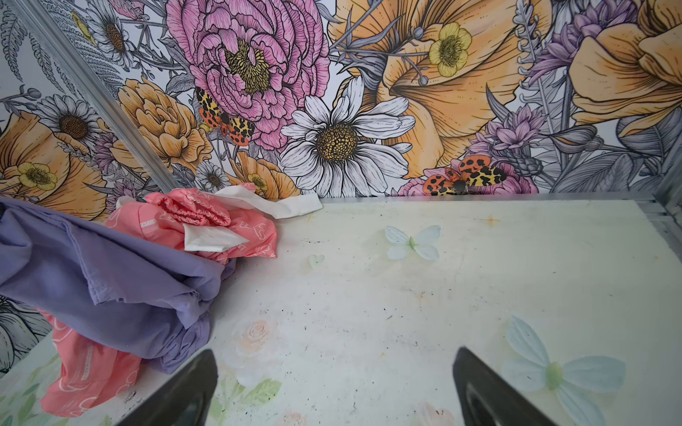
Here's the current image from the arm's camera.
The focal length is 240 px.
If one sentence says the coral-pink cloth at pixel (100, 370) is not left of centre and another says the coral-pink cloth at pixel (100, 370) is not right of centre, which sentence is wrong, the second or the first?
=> the first
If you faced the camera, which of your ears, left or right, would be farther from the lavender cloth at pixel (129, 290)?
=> left
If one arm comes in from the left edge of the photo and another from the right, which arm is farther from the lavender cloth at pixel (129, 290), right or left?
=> right
